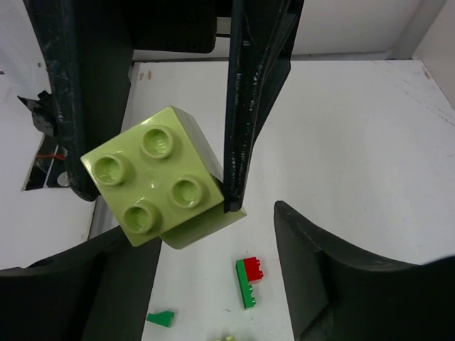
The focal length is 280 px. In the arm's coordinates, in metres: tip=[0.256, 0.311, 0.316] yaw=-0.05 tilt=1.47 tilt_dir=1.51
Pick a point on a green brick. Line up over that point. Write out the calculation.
Green brick: at (155, 174)
Spot straight below the gripper: (219, 208)
Offset right in the image ≈ -0.021 m
Offset up in the image ≈ -0.022 m, after correcting for the viewing angle (in raw pixels, the point is above the landing spot)
Image right, in the arm's axes = (cos(yaw), sin(yaw)) = (cos(-0.05), sin(-0.05)) = (0.999, -0.050)
Image up, in the arm's axes = (-sin(yaw), cos(yaw)) = (0.050, 0.999)
Move = offset right × image right + offset up × image up = -0.021 × (0.999, -0.050) + (-0.022) × (0.050, 0.999) = (-0.022, -0.021) m
New position = tip + move = (0.256, 0.311) + (-0.022, -0.021) = (0.234, 0.290) m
Distance to move = √((-0.022)² + (-0.021)²) = 0.030 m
Lined up already (within 0.02 m)? 0.030 ≥ 0.02, so no
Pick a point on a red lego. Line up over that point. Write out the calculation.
Red lego: at (252, 263)
Spot straight below the gripper: (219, 208)
Offset right in the image ≈ 0.053 m
Offset up in the image ≈ 0.048 m, after correcting for the viewing angle (in raw pixels, the point is below the landing spot)
Image right, in the arm's axes = (cos(yaw), sin(yaw)) = (cos(-0.05), sin(-0.05)) = (0.999, -0.050)
Image up, in the arm's axes = (-sin(yaw), cos(yaw)) = (0.050, 0.999)
Move = offset right × image right + offset up × image up = 0.053 × (0.999, -0.050) + 0.048 × (0.050, 0.999) = (0.055, 0.045) m
New position = tip + move = (0.256, 0.311) + (0.055, 0.045) = (0.311, 0.356) m
Distance to move = √(0.055² + 0.045²) = 0.071 m
Lined up already (within 0.02 m)? 0.071 ≥ 0.02, so no
